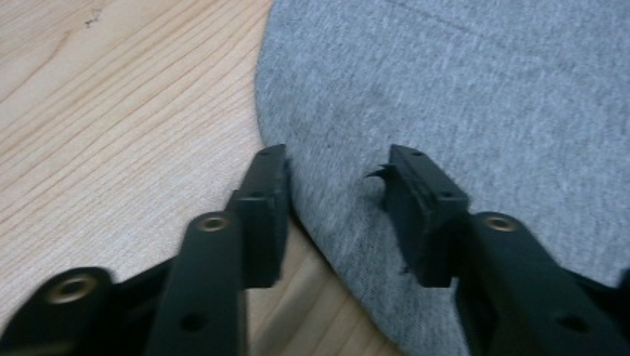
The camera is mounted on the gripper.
Quick one: depth of the point at x=330, y=79 (meters)? Digits only.
=> 0.116
Judging by depth only, is the point at x=541, y=64 nearer to the viewer than the point at x=317, y=328?
=> no
Range to the point at x=109, y=255 (meters)? Digits only.
=> 0.102
The point at x=274, y=208 or the point at x=587, y=169: which one is farther away from the camera?
=> point at x=587, y=169
What is the Euclidean distance between the point at x=274, y=208 and the point at x=109, y=255 (meters)? Digits only.
=> 0.065
How far is the point at x=330, y=79 to the point at x=526, y=168 (meters)? Digits only.
=> 0.073
